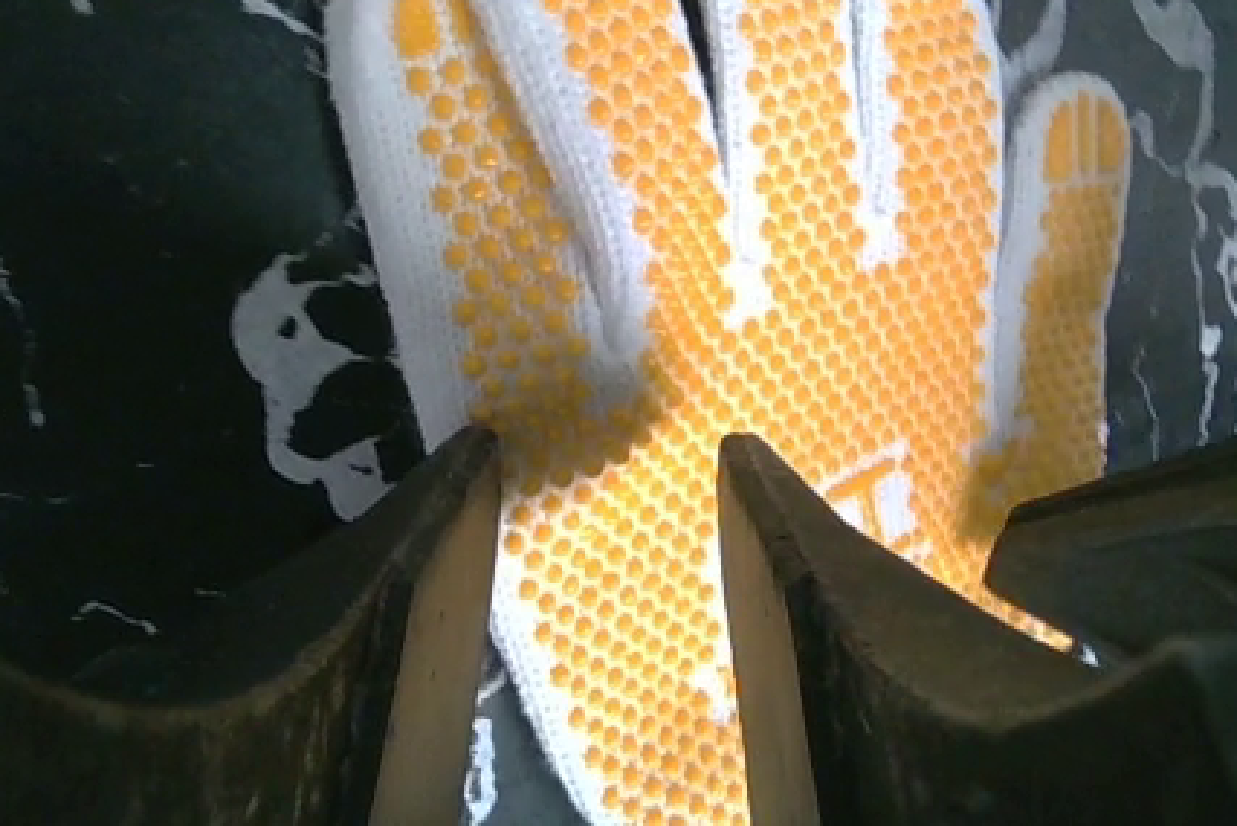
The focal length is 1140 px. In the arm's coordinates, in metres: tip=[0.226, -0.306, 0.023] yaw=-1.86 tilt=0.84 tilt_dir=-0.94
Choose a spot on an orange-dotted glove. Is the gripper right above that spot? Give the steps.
Orange-dotted glove: pixel (627, 276)
Where the gripper would land: (585, 447)
Offset right in the image ≈ 0.005 m
Offset up in the image ≈ 0.023 m
Image right, in the arm's axes = (cos(yaw), sin(yaw)) = (cos(-1.86), sin(-1.86)) = (-0.285, -0.958)
Image up, in the arm's axes = (-sin(yaw), cos(yaw)) = (0.958, -0.285)
Move = offset right × image right + offset up × image up = 0.005 × (-0.285, -0.958) + 0.023 × (0.958, -0.285) = (0.021, -0.011) m
Target = tip + move = (0.226, -0.306) + (0.021, -0.011) = (0.247, -0.317) m
Distance to move = √(0.021² + (-0.011)²) = 0.024 m
Lined up (within 0.02 m)? 0.024 ≥ 0.02, so no
